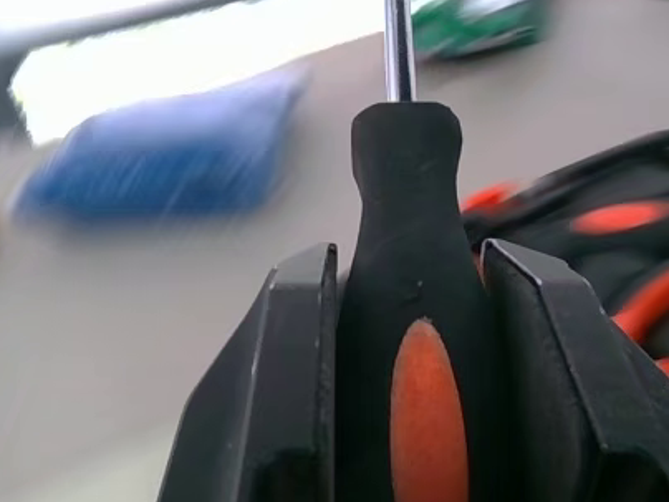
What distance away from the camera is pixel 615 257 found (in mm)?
262

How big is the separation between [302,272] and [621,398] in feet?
0.136

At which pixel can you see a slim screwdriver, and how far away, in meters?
(406, 330), 0.080 meters

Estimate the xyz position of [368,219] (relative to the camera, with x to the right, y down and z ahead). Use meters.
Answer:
(0.005, -0.005, 0.095)

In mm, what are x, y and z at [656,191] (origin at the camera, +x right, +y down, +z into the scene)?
(152, -28, 301)

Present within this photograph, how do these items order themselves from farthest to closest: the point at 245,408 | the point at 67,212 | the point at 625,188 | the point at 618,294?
1. the point at 67,212
2. the point at 625,188
3. the point at 618,294
4. the point at 245,408

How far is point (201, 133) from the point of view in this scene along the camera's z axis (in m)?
0.371

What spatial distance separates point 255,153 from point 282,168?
0.039m

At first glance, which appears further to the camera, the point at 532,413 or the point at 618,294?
the point at 618,294

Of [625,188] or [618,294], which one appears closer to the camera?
[618,294]

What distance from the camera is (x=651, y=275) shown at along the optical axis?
0.820 ft

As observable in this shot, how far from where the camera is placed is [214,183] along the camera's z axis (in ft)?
1.239

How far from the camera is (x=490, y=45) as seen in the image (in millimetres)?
520

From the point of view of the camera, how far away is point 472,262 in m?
0.089

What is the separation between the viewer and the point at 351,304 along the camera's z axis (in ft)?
0.279

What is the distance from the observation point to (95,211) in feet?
1.252

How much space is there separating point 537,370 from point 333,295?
0.085 feet
